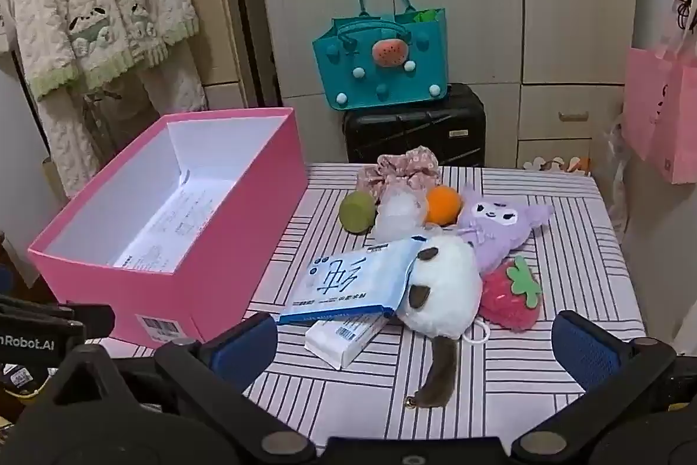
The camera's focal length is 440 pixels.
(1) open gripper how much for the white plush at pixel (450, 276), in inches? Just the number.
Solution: 2.4
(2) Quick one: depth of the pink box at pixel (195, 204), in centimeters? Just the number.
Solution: 53.2
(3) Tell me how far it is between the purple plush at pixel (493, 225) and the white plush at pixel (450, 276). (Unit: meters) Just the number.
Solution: 0.111
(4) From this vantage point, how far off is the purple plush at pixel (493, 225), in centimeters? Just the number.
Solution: 42.7
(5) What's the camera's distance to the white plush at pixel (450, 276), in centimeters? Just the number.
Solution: 33.6
